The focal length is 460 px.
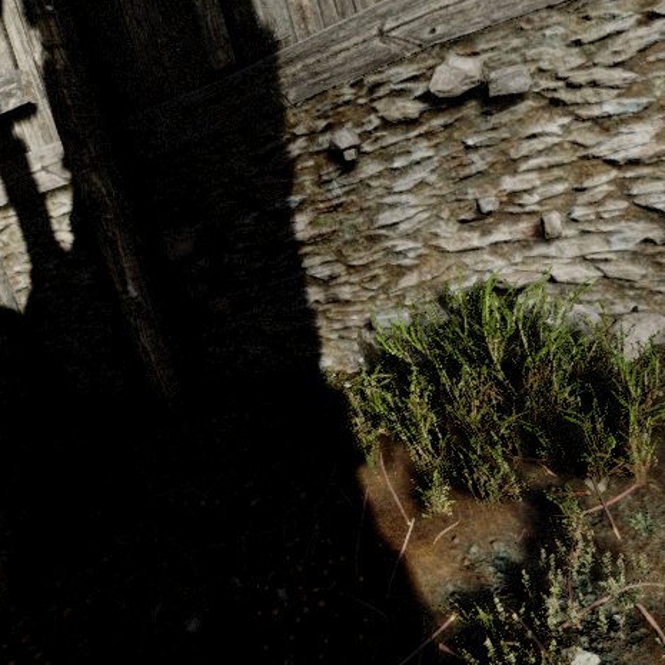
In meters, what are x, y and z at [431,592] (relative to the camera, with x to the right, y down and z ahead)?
(0.45, 1.23, 2.39)

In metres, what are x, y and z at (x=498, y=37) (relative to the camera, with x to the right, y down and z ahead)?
(1.13, -2.04, 3.11)

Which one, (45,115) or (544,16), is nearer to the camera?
(544,16)

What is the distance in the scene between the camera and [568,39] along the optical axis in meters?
3.04

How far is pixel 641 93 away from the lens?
3075 mm

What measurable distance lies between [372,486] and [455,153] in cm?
246

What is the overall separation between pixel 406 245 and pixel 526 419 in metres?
1.59

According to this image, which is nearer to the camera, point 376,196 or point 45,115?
point 376,196

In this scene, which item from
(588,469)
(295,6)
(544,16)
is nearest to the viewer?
(588,469)

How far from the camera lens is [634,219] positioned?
3.34 metres

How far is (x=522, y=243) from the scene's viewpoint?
3576mm

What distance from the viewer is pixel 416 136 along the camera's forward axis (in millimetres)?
3479

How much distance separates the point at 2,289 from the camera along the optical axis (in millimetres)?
4857

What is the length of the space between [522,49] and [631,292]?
1874 mm

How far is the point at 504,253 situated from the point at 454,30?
1.64 m

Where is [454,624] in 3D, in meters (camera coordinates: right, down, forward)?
(0.52, 1.28, 2.24)

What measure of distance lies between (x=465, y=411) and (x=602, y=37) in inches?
101

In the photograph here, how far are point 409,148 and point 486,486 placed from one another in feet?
7.97

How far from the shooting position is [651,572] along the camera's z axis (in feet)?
7.39

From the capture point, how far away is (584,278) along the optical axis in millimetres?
3559

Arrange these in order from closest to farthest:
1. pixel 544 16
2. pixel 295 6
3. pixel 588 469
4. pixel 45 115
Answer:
1. pixel 588 469
2. pixel 544 16
3. pixel 295 6
4. pixel 45 115

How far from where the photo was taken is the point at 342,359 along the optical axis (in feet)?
14.1

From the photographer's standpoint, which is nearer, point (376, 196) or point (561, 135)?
point (561, 135)
